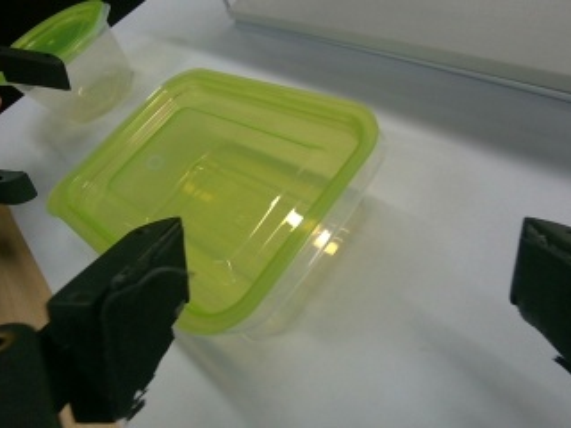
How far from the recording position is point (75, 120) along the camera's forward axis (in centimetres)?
35.6

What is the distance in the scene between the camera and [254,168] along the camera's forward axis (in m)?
0.23

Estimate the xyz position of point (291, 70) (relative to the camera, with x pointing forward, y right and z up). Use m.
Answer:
(0.281, 0.005, 0.104)

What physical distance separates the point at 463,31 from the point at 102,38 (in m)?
0.28

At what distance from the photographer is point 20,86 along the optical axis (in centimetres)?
30.4

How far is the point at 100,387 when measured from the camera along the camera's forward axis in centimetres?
6.5

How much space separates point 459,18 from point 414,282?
0.530ft

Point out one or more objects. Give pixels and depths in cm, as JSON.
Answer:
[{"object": "container", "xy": [215, 188], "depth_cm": 23.6}]

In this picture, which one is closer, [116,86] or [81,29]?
[81,29]

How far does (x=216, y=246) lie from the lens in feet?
0.70

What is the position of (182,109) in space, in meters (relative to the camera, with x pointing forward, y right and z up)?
(0.230, -0.059, 0.061)

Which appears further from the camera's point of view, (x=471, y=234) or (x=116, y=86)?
(x=116, y=86)

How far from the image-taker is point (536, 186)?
161 millimetres

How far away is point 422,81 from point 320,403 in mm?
182

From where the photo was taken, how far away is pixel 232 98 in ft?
0.70

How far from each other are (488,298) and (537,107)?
0.10 meters

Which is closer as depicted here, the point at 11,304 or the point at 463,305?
the point at 463,305

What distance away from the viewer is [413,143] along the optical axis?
20.1 cm
